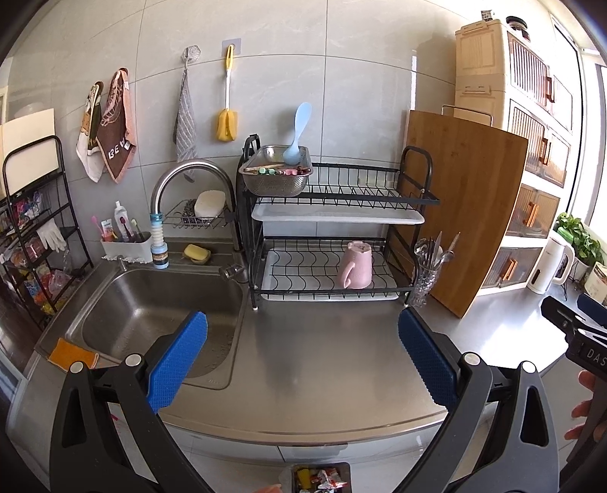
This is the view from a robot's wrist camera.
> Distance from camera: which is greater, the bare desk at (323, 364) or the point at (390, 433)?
bare desk at (323, 364)
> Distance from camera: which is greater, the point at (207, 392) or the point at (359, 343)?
point at (359, 343)
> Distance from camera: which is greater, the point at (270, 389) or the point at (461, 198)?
point at (461, 198)
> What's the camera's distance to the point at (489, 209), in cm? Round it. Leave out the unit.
41
